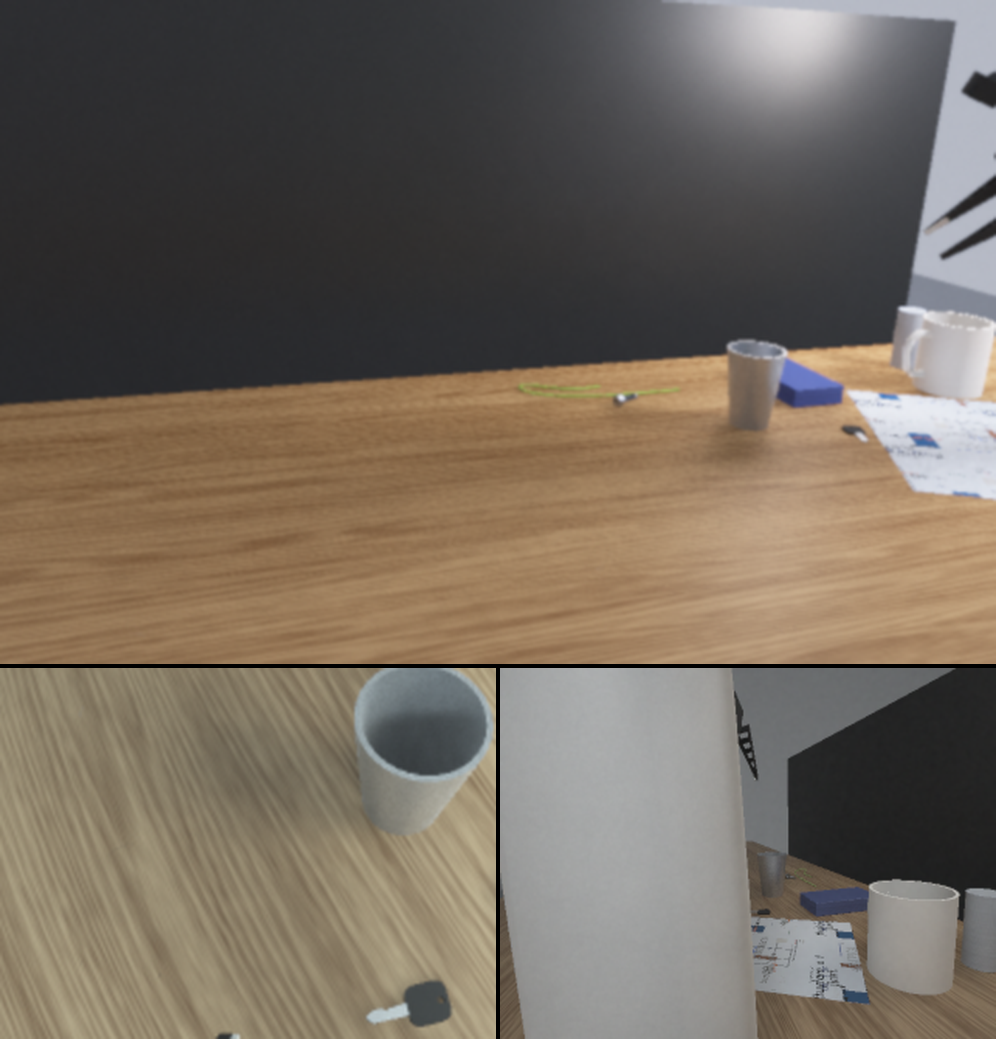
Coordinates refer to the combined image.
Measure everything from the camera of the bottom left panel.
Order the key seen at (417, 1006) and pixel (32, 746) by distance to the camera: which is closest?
Looks like the key seen at (417, 1006).
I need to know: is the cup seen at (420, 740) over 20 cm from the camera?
yep
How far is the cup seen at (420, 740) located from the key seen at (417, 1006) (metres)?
They're about 0.147 m apart.
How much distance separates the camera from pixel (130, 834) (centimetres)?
41.1 cm, roughly.
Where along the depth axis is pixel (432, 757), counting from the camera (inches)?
Approximately 15.2 in.
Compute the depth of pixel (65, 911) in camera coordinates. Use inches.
Maybe 15.7 in.
